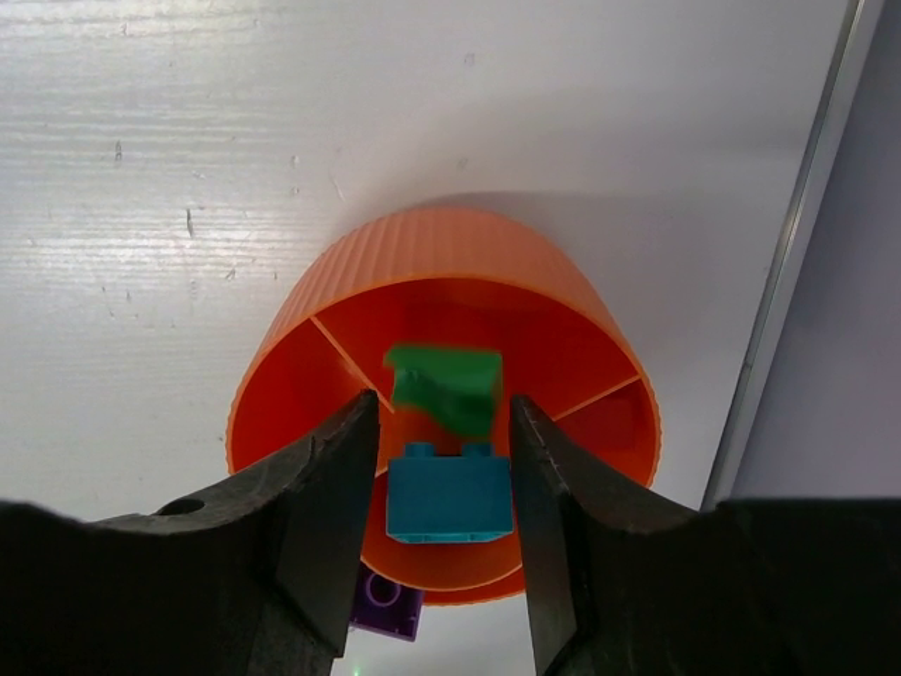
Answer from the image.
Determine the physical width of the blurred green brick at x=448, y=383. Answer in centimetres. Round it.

Around 3 centimetres.

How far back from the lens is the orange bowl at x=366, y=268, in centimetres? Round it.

Around 17 centimetres.

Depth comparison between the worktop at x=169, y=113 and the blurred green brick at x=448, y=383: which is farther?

The worktop.

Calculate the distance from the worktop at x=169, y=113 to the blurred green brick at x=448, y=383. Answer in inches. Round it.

Around 6 inches.

